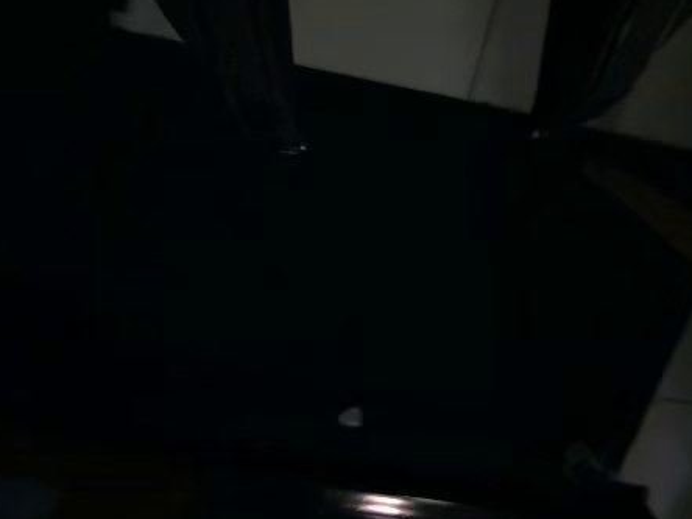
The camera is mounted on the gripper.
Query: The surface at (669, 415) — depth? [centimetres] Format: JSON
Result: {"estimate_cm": 91.2}
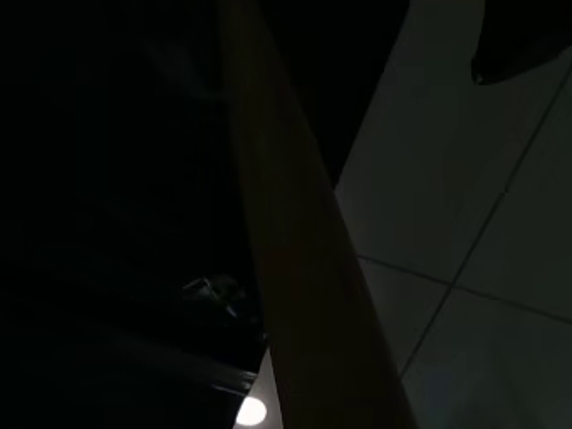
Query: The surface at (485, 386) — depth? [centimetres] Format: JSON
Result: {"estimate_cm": 98.0}
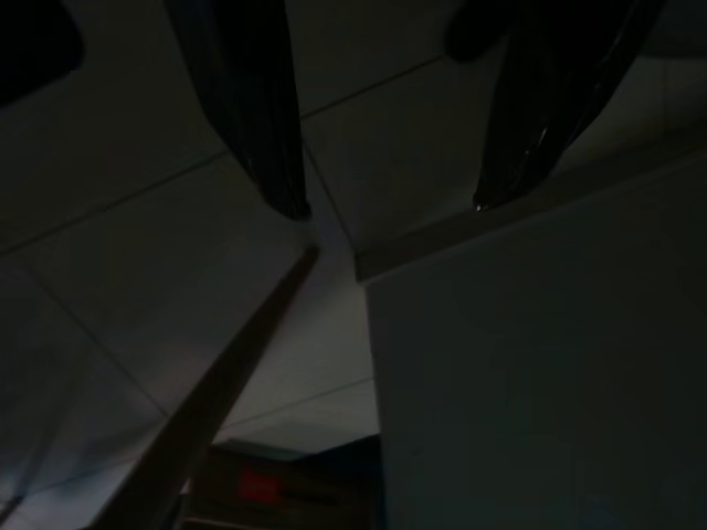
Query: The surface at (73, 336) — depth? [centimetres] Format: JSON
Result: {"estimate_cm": 95.4}
